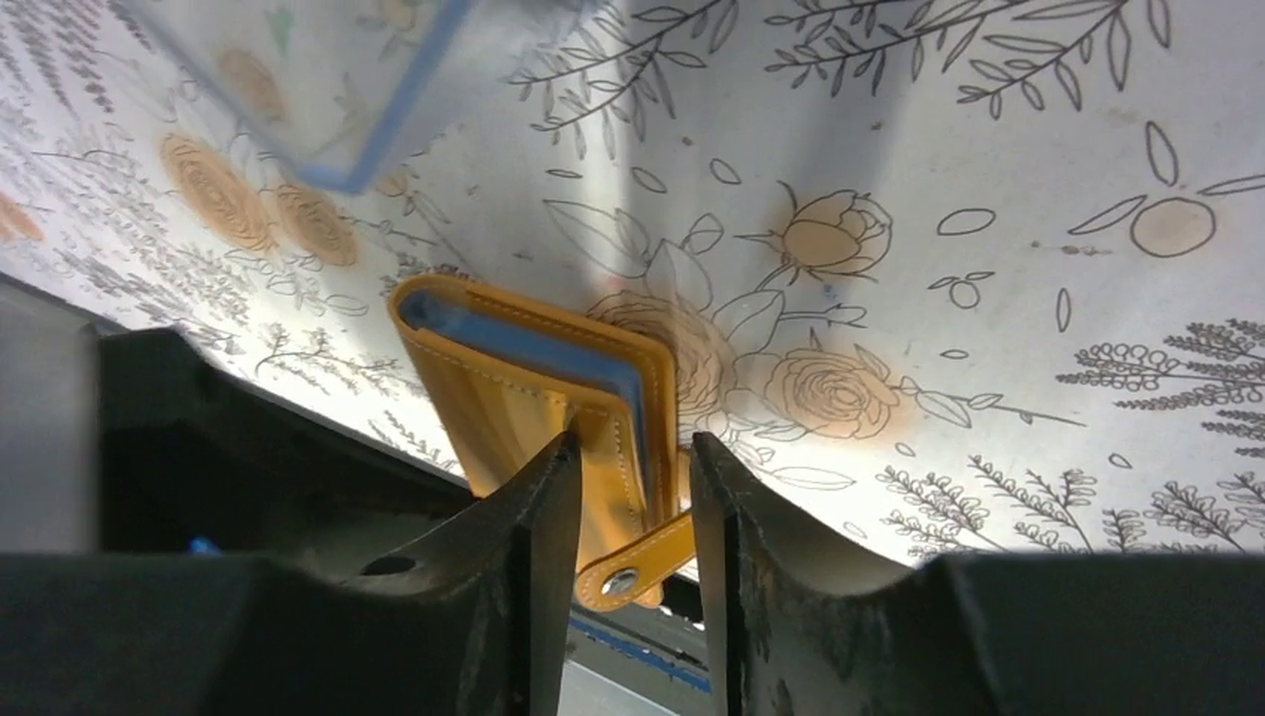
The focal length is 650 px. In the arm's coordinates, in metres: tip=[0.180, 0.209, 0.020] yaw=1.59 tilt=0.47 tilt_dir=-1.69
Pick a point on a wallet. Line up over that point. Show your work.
Wallet: pixel (533, 372)
Where the gripper would land: (638, 438)
Offset right in the image: about -0.027 m
Offset up in the image: about 0.012 m
Image right, in the arm's axes = (cos(yaw), sin(yaw)) = (cos(1.59), sin(1.59)) = (-0.019, 1.000)
Image up, in the arm's axes = (-sin(yaw), cos(yaw)) = (-1.000, -0.019)
Move = offset right * image right + offset up * image up = -0.027 * (-0.019, 1.000) + 0.012 * (-1.000, -0.019) = (-0.011, -0.027) m
Target = tip + move = (0.180, 0.209) + (-0.011, -0.027) = (0.169, 0.182) m
Length of the move = sqrt((-0.011)^2 + (-0.027)^2) = 0.029 m
Lined up before the move (within 0.02 m)? 0.029 >= 0.02, so no
